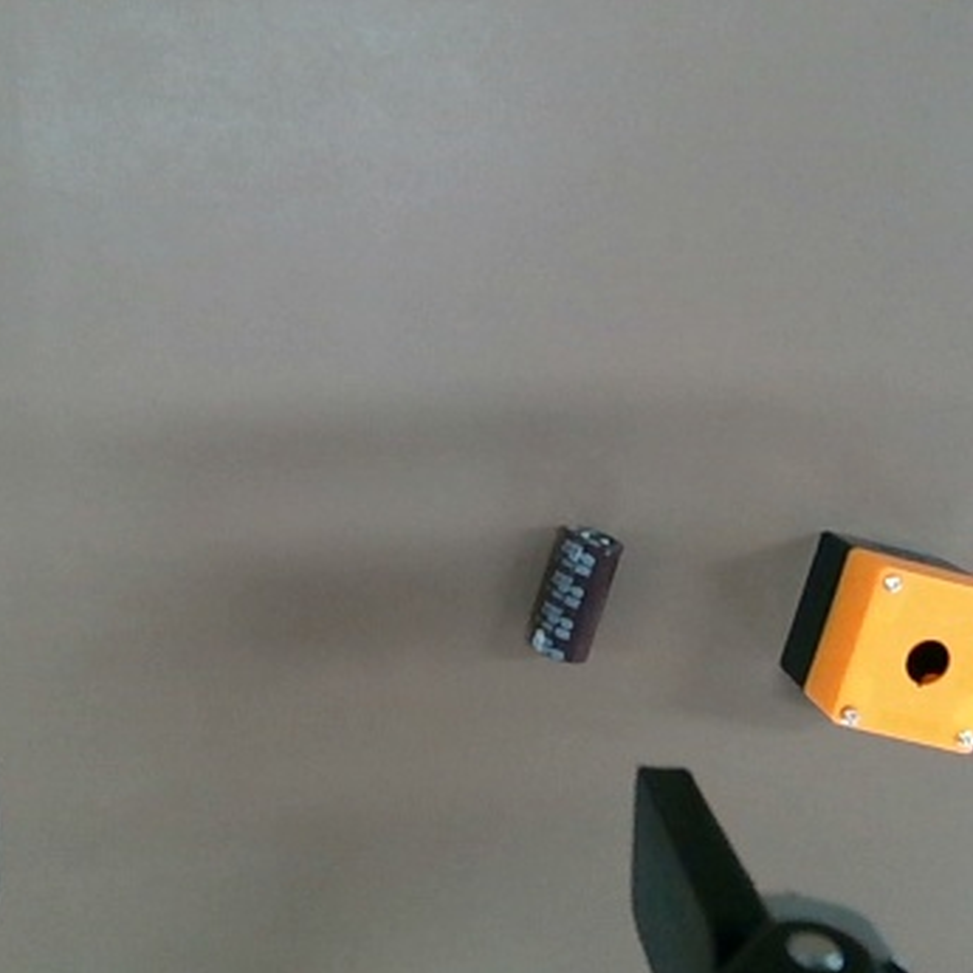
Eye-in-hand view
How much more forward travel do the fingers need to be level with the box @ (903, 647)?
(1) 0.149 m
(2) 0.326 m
(2) 0.326 m
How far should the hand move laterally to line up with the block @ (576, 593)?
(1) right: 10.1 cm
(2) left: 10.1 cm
(1) right: 10.1 cm
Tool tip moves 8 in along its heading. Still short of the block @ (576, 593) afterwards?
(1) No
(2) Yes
(2) Yes
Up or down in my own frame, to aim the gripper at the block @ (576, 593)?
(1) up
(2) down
(2) down
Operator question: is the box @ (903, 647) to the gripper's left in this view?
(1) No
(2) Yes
(1) No
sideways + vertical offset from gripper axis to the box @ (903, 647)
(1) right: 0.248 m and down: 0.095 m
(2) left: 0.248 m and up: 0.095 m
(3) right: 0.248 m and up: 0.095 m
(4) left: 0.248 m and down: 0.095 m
(1) right: 0.248 m and down: 0.095 m
